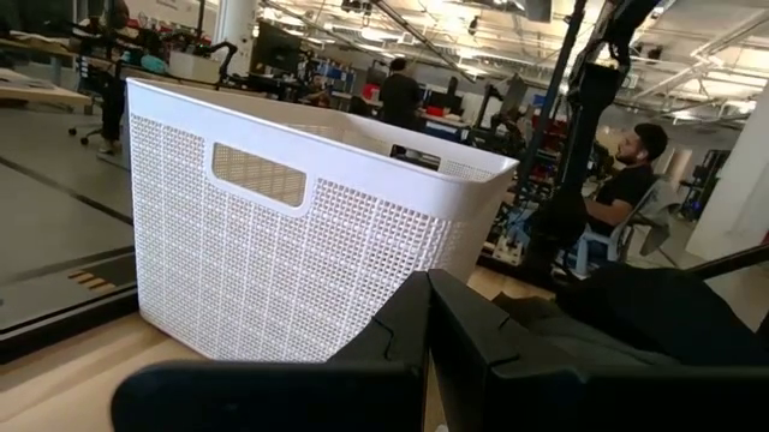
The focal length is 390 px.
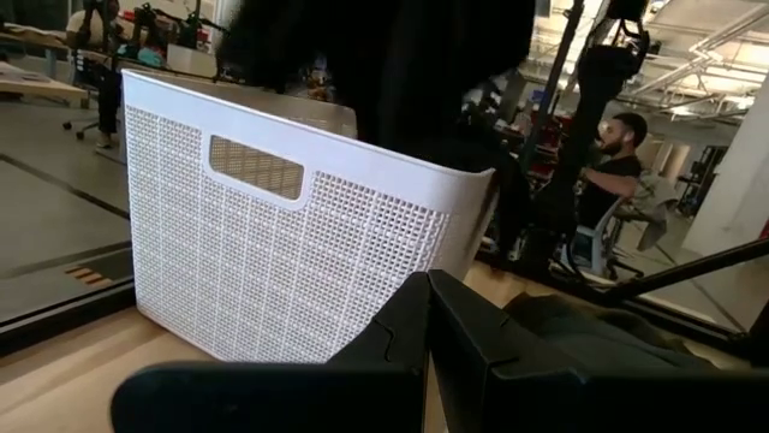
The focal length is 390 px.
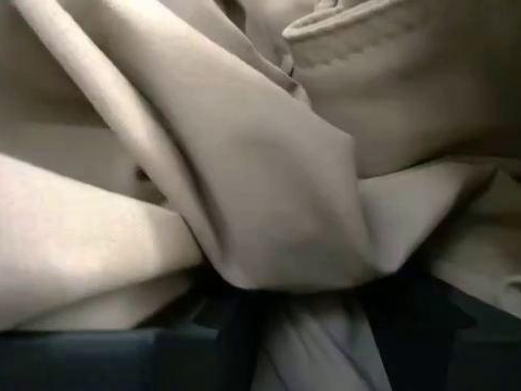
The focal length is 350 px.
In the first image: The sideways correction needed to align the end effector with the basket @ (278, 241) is 9 centimetres to the left.
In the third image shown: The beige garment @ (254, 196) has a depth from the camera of 8 centimetres.
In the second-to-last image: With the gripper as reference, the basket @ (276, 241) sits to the left.
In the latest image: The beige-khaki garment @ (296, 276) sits 3 centimetres from the gripper's fingertips.
